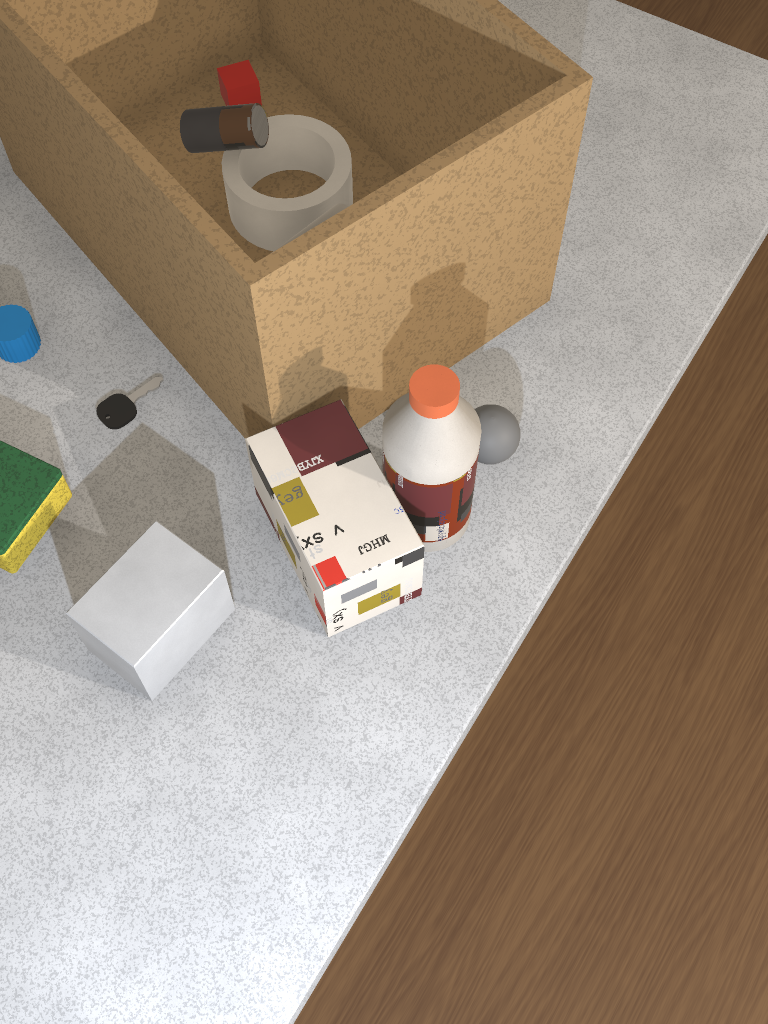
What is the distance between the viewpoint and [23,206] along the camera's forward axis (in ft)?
3.180

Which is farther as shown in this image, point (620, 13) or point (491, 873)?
point (491, 873)

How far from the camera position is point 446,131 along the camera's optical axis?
882 mm

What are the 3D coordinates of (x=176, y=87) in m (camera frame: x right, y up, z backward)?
(-0.180, 0.368, -1.021)

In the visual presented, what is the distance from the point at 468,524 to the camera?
32.68 inches

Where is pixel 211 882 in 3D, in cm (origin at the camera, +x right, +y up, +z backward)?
(-10.5, -22.5, -71.6)

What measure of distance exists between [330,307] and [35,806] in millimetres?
361

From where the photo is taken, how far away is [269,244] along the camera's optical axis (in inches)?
36.87

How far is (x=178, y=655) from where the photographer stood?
0.763 m

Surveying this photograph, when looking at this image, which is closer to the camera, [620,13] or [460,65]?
[460,65]

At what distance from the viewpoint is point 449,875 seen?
133.7 centimetres

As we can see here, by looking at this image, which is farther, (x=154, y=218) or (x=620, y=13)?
(x=620, y=13)

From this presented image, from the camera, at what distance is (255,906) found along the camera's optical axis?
71.0 cm

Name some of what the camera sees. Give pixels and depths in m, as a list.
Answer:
- cube [239,84]: 0.991 m
- bottle [433,455]: 0.716 m

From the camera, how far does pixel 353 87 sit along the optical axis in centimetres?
95.9

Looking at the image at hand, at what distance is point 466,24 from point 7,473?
0.433 m

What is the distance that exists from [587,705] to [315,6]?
86.1cm

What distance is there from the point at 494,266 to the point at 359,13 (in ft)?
0.766
